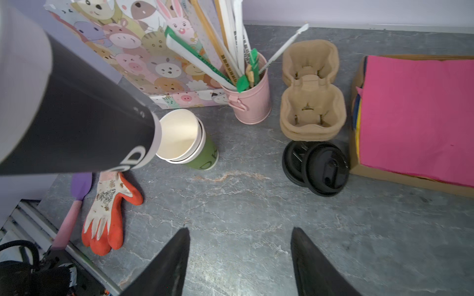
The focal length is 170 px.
**what in-plane offset gets the end effector aligned with the pink sheet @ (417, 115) in the wrist cam view
Answer in centimeters. Use a full sentence.**
Getting the TCP in line with the pink sheet takes 28.7 centimetres right and 0.6 centimetres up.

**L/R offset to the lid @ (325, 165) from the tips, in centimeters? Use a full sentence.**
Relative to the jaws, the side-to-side position of the lid @ (325, 165) is 14.5 centimetres right.

**Forward gap along the tool axis between gripper tips and the lid @ (325, 165), in centimeters? Use a full sentence.**
The axial distance from the jaws to the lid @ (325, 165) is 17.6 centimetres.

**How far ahead of your fingertips is the pink sheet, counting only the way the gripper faces, in centimeters? Use a full sentence.**
The forward distance from the fingertips along the gripper's axis to the pink sheet is 19.9 centimetres.

